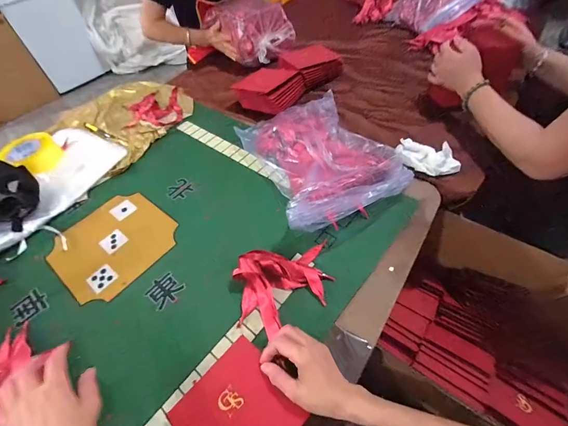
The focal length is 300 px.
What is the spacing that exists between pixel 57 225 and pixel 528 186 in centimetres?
100.2

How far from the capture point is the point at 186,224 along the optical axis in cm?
61.1

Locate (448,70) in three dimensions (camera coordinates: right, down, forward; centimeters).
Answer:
(38.2, -32.9, 69.6)

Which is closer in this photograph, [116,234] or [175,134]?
[116,234]

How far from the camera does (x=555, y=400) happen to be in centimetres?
61.0

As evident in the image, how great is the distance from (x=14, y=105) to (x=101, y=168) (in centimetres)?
157.8

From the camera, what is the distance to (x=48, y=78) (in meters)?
1.79

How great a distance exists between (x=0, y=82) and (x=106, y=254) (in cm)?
180.0

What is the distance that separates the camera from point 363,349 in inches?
17.46

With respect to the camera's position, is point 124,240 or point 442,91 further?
point 442,91

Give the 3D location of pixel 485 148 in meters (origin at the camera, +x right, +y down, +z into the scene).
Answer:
(0.456, -0.147, 0.681)

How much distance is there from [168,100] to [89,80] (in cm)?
148.6

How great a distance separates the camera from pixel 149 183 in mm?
692

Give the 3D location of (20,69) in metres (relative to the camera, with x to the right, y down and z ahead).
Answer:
(-1.480, -0.807, 1.688)

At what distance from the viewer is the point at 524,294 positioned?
25.52 inches

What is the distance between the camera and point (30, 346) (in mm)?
462

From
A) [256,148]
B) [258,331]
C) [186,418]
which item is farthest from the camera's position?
[256,148]

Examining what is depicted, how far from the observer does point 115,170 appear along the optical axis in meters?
0.71

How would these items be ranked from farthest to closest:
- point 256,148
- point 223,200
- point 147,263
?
point 256,148 > point 223,200 > point 147,263

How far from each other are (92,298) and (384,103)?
79.6 centimetres

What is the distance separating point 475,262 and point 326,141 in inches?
17.93

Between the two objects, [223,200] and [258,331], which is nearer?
[258,331]

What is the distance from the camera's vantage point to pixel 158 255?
1.891ft
